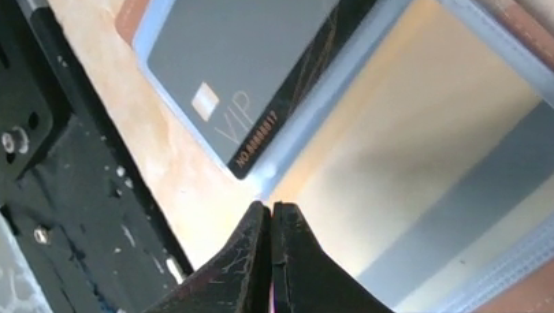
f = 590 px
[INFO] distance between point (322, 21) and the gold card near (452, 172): 2.0 inches
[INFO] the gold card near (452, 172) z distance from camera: 5.5 inches
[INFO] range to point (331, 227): 6.8 inches
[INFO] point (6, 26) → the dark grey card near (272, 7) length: 6.1 inches
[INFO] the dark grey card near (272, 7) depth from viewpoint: 6.3 inches
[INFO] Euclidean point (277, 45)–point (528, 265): 3.4 inches
